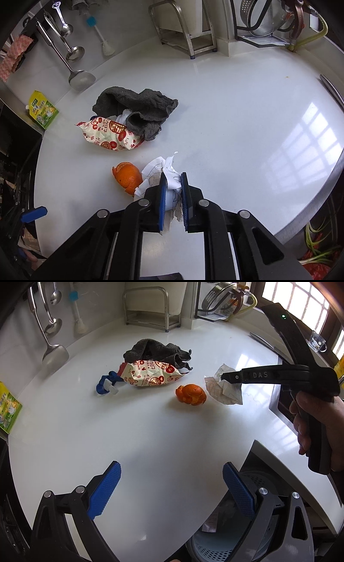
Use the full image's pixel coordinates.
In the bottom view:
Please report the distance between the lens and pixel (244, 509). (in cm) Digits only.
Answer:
6.6
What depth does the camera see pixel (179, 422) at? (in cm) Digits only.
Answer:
20.7
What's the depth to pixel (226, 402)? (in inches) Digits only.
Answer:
7.8
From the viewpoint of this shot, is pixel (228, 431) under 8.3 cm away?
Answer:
no
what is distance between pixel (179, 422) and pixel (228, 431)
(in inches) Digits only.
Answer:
3.2
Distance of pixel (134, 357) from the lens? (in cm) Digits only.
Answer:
20.3
